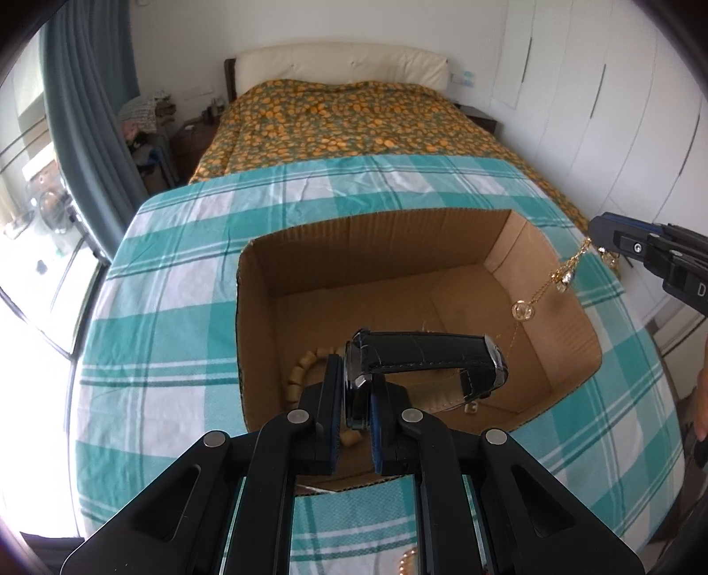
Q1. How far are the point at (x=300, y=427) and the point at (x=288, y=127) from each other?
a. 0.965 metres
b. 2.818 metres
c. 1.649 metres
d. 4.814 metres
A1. c.

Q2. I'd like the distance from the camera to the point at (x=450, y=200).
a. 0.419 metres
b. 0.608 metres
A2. a.

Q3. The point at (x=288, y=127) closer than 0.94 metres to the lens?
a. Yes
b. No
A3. b.

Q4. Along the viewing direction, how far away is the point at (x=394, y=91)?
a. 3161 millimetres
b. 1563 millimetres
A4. b.

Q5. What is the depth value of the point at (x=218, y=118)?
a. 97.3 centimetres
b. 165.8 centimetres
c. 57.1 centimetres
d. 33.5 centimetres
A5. b.

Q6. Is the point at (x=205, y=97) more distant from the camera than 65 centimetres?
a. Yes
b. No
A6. a.

